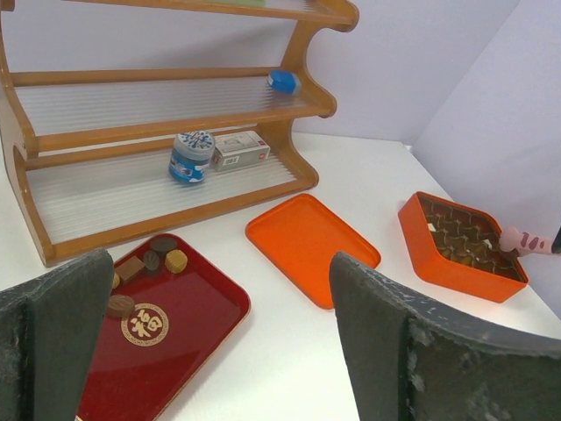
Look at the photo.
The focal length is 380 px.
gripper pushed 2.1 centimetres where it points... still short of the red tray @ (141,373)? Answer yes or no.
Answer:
yes
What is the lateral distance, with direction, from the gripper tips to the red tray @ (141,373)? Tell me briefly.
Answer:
9.6 centimetres left, roughly.
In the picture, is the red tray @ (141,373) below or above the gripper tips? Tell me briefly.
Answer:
In the picture, the red tray @ (141,373) is below the gripper tips.
